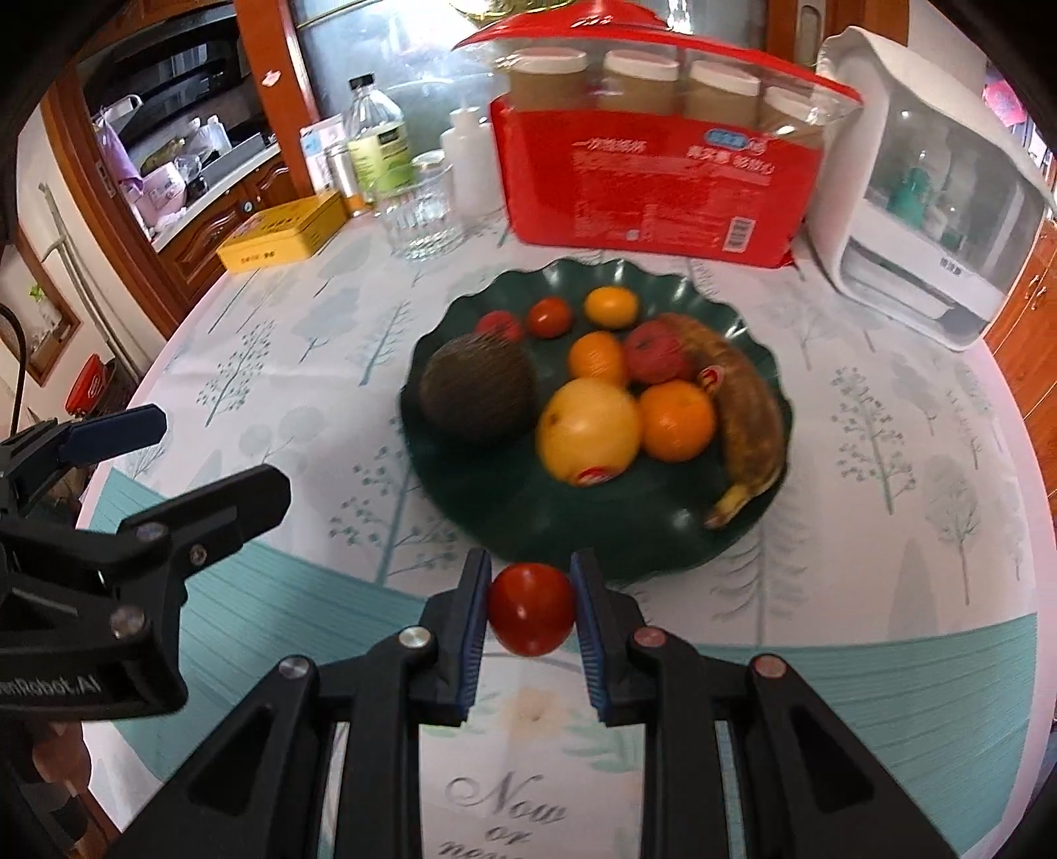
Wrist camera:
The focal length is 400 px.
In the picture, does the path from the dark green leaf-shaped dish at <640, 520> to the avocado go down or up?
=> Up.
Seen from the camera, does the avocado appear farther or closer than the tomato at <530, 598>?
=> Farther.
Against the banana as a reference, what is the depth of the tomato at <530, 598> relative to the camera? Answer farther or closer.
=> Closer.
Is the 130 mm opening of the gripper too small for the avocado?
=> No.
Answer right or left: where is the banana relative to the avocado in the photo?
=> Right.
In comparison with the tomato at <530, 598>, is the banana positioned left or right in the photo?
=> Right.
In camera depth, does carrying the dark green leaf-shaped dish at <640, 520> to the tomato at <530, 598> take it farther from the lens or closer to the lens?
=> Closer.
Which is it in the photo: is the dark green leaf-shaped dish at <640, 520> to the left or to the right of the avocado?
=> Right.
